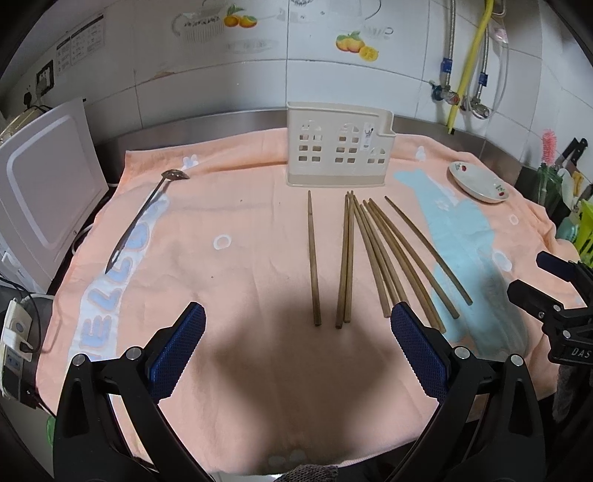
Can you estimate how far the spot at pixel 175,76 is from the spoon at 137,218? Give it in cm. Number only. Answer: 30.2
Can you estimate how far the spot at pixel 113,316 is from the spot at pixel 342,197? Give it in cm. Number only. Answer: 38.8
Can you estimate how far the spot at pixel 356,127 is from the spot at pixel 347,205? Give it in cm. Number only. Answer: 13.0
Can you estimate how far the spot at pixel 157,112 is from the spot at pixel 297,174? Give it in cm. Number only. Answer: 34.6
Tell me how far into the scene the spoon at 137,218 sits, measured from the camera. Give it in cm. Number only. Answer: 30.2
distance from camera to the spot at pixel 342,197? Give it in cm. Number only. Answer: 38.2
